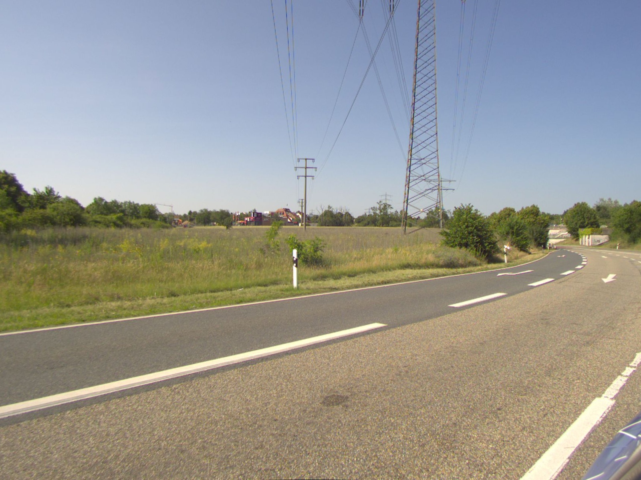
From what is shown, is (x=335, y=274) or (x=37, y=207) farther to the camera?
(x=37, y=207)

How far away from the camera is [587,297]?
1038 centimetres

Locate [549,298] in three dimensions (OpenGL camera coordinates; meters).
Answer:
(5.69, -1.40, -10.01)

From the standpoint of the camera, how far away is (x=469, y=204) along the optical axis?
30034 mm

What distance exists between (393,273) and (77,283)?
11.0 metres

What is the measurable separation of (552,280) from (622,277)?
387 centimetres

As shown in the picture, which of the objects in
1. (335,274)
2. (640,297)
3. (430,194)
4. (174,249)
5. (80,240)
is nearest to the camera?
(640,297)

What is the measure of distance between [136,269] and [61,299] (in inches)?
155

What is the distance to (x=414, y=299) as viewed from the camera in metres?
9.70

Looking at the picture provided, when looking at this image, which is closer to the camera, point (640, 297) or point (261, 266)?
point (640, 297)

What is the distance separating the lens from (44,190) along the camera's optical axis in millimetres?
55348

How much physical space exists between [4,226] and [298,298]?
34179 millimetres

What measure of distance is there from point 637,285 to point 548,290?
158 inches

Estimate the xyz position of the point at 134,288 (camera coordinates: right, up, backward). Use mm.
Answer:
(-4874, -1210, -10322)

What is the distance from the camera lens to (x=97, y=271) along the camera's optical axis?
11997 mm

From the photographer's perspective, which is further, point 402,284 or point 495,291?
point 402,284

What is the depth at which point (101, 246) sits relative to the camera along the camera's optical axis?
22673 mm

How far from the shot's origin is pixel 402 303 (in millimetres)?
9159

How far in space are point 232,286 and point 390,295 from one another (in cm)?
456

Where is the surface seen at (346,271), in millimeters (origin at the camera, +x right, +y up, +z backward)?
(997, -1146, -15218)

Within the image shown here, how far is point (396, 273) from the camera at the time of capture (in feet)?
52.9

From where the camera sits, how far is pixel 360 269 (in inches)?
630

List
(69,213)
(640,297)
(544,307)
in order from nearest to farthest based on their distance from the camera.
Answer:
(544,307) < (640,297) < (69,213)
